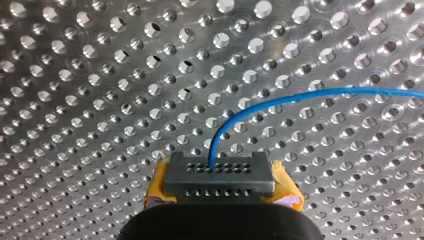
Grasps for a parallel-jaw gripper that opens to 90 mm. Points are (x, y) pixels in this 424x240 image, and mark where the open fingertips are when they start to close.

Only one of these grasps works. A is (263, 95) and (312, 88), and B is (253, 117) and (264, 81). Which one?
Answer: B

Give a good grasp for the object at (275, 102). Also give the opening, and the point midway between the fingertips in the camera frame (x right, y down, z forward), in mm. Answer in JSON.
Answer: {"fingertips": [[280, 110], [294, 70]], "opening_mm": 27, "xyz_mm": [42, -21, 172]}

